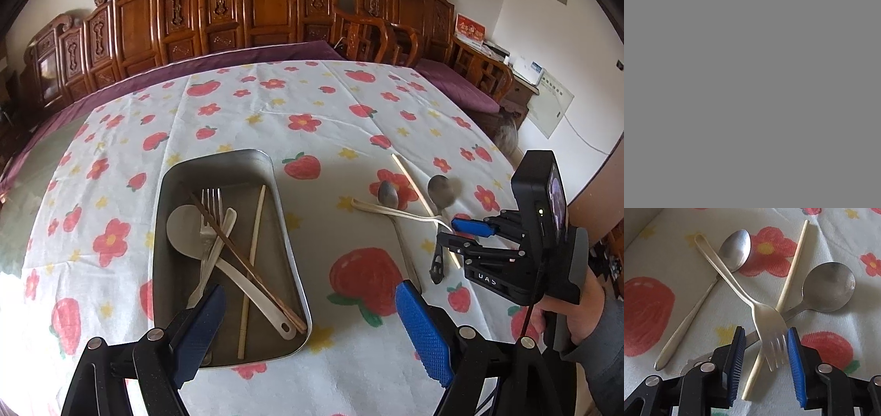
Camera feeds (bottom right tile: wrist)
**Question:** Say which is nearer to the lens: pixel [719, 375] or the small metal spoon seen at [734, 251].
**Answer:** pixel [719, 375]

**Question:** what depth is the large metal spoon seen at [829, 284] at
A rough figure will do.
**Answer:** 14 centimeters

**Question:** Estimate how far from the lens the pale chopstick seen at [790, 277] is. A rough figure will do.
**Answer:** 16 centimeters

